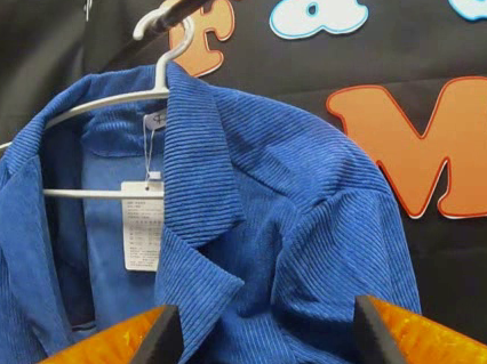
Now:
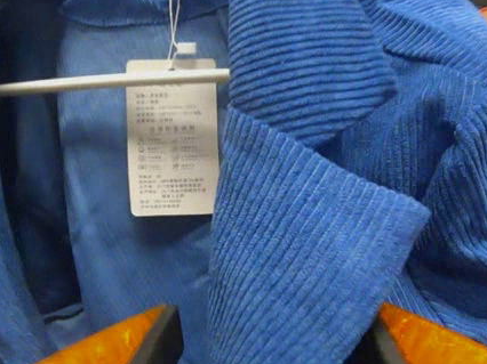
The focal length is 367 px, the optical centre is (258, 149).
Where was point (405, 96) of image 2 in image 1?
[264, 217]
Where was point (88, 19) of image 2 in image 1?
[98, 151]
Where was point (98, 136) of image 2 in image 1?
[107, 223]
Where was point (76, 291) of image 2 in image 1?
[92, 312]
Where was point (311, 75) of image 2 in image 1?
[197, 212]
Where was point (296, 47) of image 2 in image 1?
[190, 197]
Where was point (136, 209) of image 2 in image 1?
[128, 265]
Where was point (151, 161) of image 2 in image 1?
[137, 240]
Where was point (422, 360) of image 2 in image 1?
on the gripper
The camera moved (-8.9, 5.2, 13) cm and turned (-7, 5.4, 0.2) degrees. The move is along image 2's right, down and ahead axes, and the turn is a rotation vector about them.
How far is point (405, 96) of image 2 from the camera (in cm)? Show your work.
Match in image 1: (264, 217)
Lens distortion: too large to triangulate
Estimated depth ≈ 15.6 cm
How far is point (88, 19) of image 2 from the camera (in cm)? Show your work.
Match in image 1: (98, 151)
Lens distortion: too large to triangulate
Estimated depth ≈ 19.8 cm
